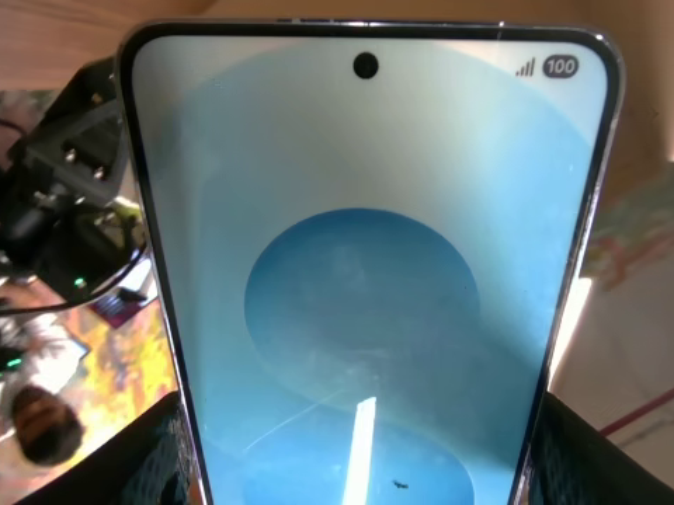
The actual distance between the surface at (x=316, y=122) and the surface at (x=496, y=446) is close to 0.07 m.
The distance from the surface at (x=318, y=187) to the surface at (x=266, y=272) is 0.02 m.
The camera sees the surface at (x=266, y=272) at a depth of 0.08 m.
